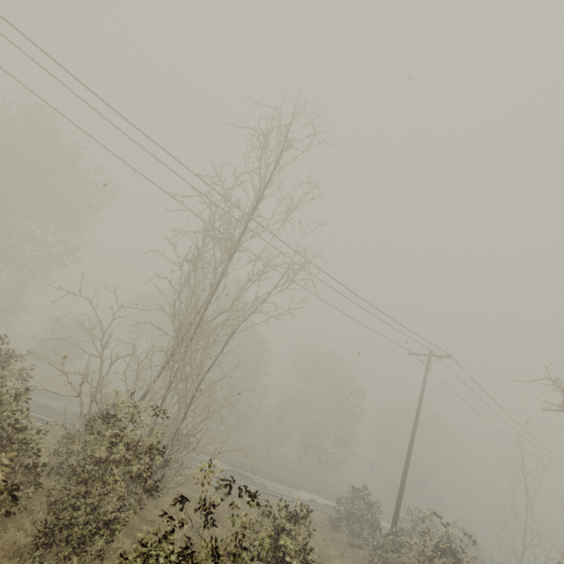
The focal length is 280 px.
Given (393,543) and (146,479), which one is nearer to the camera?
(146,479)

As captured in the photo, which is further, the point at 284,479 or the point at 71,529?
the point at 284,479

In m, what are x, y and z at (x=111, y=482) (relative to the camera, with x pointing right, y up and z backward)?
(-3.51, -4.12, -5.80)

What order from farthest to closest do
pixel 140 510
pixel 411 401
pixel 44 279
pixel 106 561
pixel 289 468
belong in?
pixel 411 401
pixel 289 468
pixel 44 279
pixel 140 510
pixel 106 561

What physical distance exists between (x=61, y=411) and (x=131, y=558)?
56.0 feet

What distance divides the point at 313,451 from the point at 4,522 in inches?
1309

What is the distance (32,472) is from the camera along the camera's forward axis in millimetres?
6750

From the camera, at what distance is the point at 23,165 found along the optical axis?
19.8 meters

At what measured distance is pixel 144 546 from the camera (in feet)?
9.95

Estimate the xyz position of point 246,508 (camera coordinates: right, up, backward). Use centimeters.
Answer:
(-179, -1141, -1418)

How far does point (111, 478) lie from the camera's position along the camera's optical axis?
580 centimetres

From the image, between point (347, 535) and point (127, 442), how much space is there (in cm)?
1795

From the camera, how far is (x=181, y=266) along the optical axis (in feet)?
37.9

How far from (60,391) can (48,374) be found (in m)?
3.26

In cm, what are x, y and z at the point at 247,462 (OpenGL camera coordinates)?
(-320, -1658, -2594)

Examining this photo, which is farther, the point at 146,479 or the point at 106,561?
the point at 106,561

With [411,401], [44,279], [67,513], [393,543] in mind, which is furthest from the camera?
[411,401]
